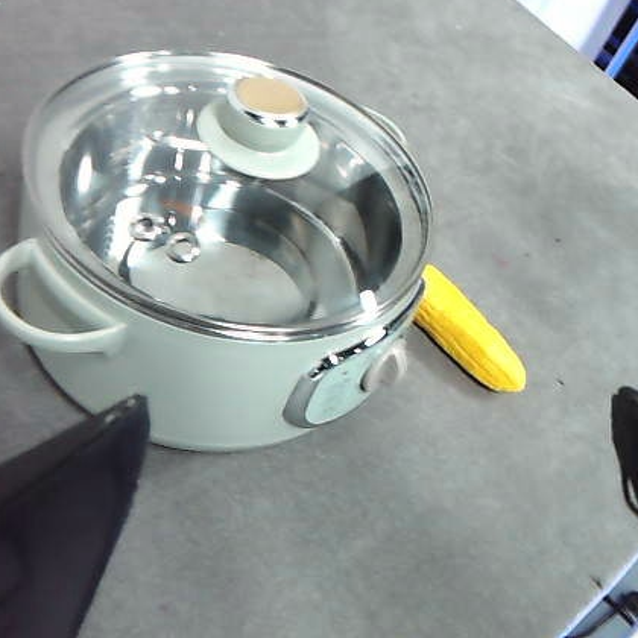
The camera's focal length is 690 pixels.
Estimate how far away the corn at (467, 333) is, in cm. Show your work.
Physical span ≈ 3.9 cm
Opposite edges: (448, 353), (483, 318)
Apparent span = √((483 − 448)² + (353 − 318)²) = 49 px
Depth = focal length × physical span ÷ apparent span = 690 × 3.9 ÷ 49 = 54.9 cm
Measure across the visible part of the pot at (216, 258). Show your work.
Physical span ≈ 21.6 cm
Opposite edges: (23, 202), (415, 306)
Apparent span = √((415 − 23)² + (306 − 202)²) = 406 px
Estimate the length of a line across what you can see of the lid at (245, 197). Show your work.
Physical span ≈ 23.6 cm
Opposite edges: (25, 153), (427, 234)
Apparent span = √((427 − 25)² + (234 − 153)²) = 410 px
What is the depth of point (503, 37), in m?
0.998
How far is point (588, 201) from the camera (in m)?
0.776
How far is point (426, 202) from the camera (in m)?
0.461
